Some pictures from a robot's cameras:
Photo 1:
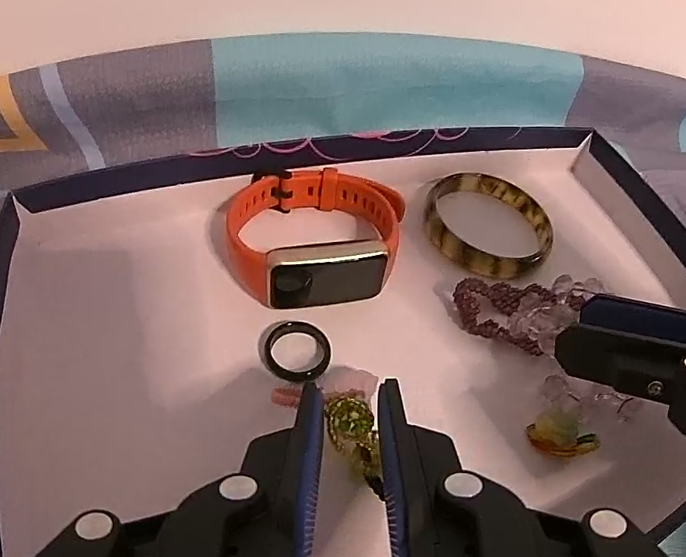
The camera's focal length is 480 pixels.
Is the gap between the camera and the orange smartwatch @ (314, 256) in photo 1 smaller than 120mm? no
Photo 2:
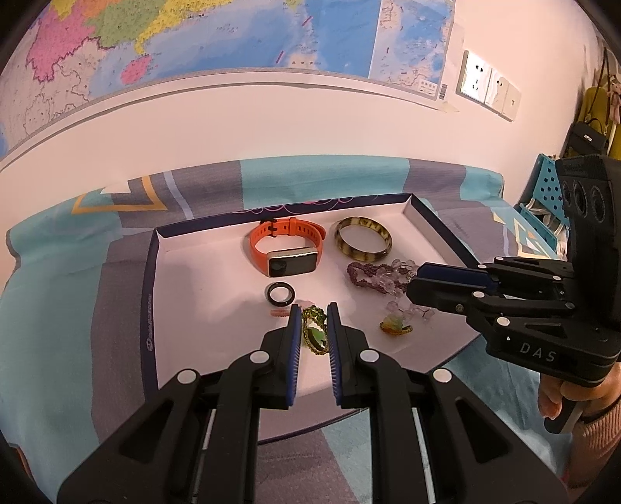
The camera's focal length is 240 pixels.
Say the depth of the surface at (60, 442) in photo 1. approx. 125mm
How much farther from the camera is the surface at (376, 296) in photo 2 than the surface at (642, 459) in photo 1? 56mm
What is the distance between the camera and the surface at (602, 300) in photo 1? approx. 151mm
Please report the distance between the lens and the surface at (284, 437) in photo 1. approx. 98mm
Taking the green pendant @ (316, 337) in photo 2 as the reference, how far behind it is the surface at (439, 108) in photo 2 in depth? approx. 141mm
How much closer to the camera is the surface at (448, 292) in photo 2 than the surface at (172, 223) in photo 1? 60mm
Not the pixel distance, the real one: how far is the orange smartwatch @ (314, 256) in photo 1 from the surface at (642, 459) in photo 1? approx. 144mm
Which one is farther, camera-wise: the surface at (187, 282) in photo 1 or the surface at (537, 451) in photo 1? the surface at (187, 282) in photo 1
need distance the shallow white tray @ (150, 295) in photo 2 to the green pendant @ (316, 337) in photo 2 approx. 129mm
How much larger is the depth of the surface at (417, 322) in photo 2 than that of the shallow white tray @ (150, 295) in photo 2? approx. 37mm
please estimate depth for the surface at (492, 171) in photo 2 approx. 444mm
